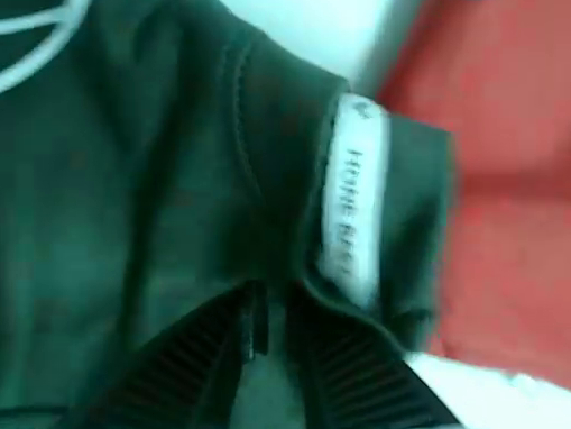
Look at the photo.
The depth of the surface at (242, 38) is 0.118 m.
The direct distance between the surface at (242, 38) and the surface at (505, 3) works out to 0.061 m.
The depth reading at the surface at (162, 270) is 0.129 m.
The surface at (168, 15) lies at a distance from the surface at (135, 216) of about 0.049 m.
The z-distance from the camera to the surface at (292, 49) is 0.131 m.
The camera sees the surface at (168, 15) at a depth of 0.120 m.
